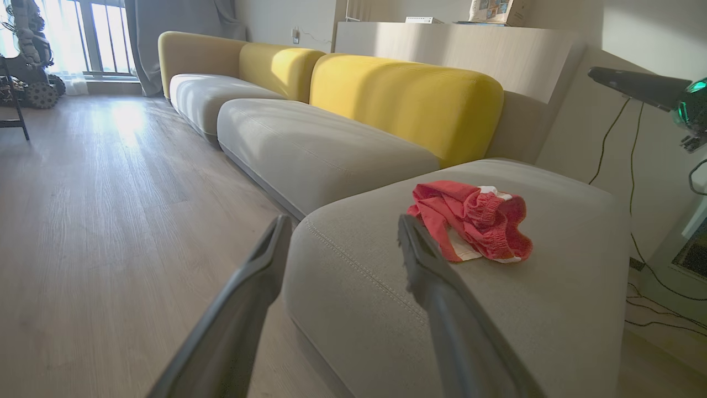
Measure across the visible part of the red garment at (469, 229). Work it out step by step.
Actual size ≈ 12.6 cm
Opposite edges: (469, 259), (471, 185)
Apparent size = √((471 - 469)² + (259 - 185)²) = 74 px
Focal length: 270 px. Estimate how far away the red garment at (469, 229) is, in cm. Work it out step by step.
Distance = focal length · actual size / apparent size = 270 · 12.6 / 74 = 46.0 cm
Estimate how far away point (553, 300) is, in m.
0.387
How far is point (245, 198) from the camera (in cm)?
123.8
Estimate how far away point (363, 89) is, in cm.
144.3
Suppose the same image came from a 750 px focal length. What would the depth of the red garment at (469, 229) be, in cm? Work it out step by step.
Distance = focal length · actual size / apparent size = 750 · 12.6 / 74 = 127.7 cm
